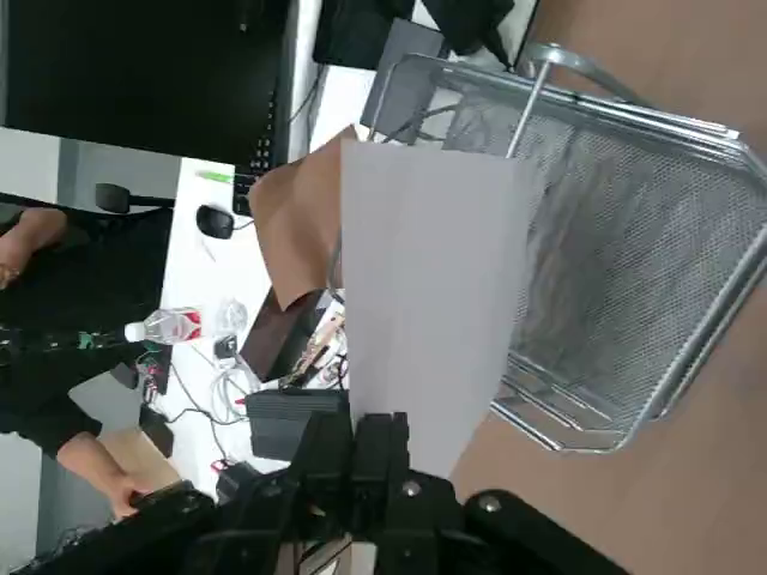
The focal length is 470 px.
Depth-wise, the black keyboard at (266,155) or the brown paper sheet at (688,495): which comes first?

the brown paper sheet

